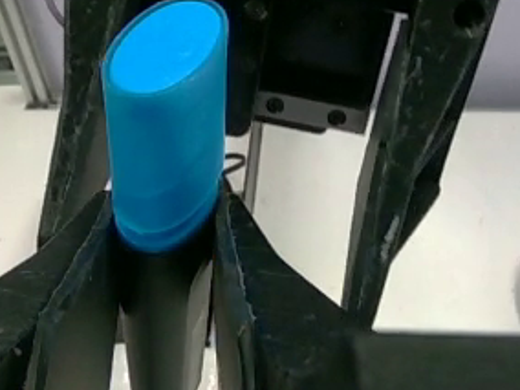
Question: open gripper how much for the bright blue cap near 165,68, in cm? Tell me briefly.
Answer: 1.9 cm

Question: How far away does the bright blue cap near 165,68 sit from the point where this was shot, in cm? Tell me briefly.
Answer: Roughly 10.3 cm from the viewpoint.

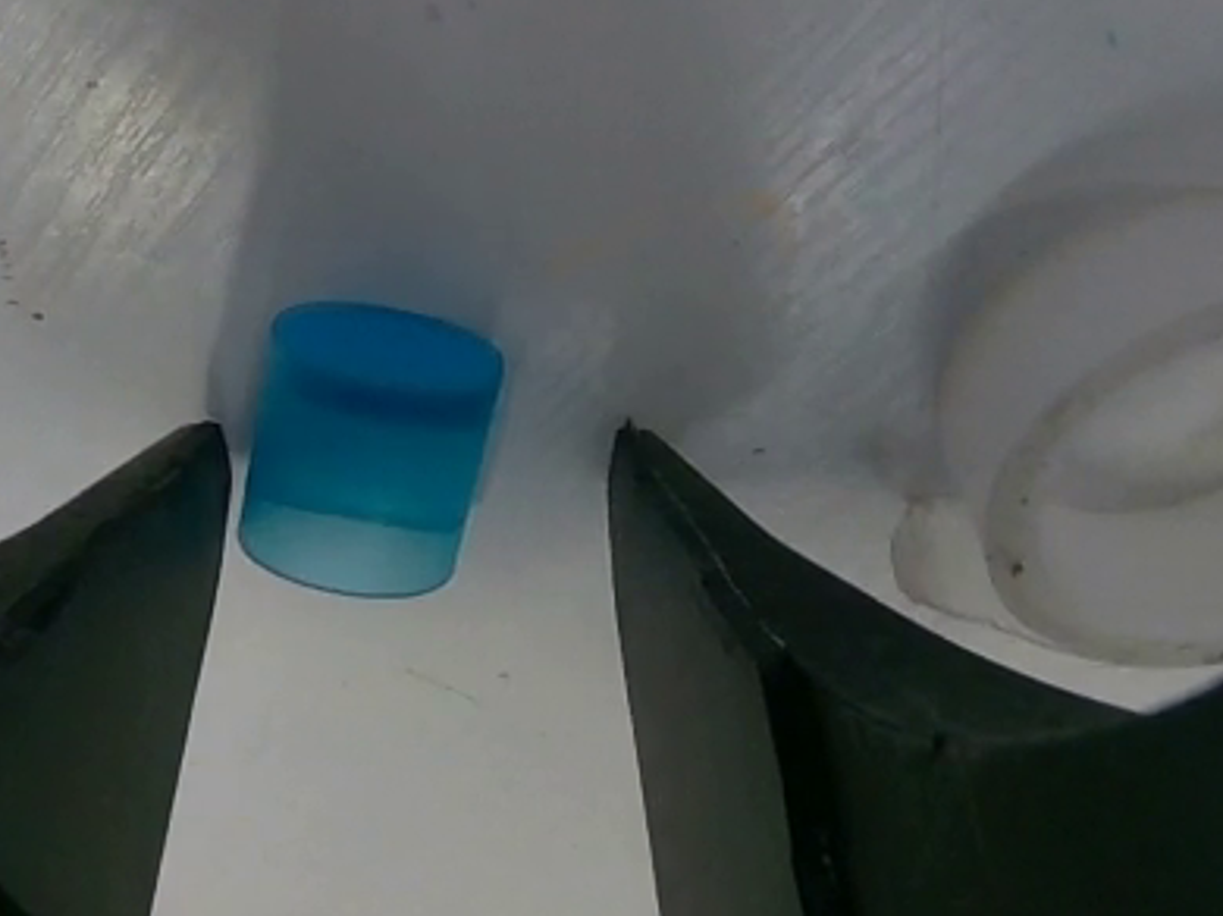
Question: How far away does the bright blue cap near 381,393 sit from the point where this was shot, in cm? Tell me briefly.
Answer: Roughly 13.4 cm from the viewpoint.

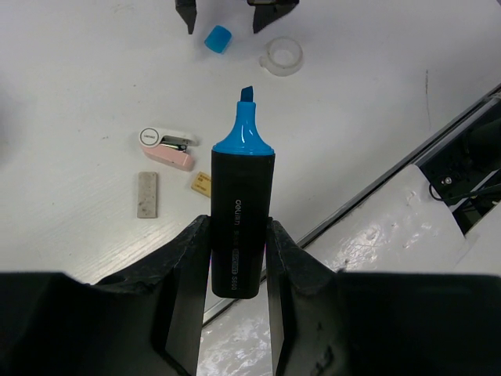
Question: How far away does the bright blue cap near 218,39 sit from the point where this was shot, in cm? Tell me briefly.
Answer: Roughly 41.2 cm from the viewpoint.

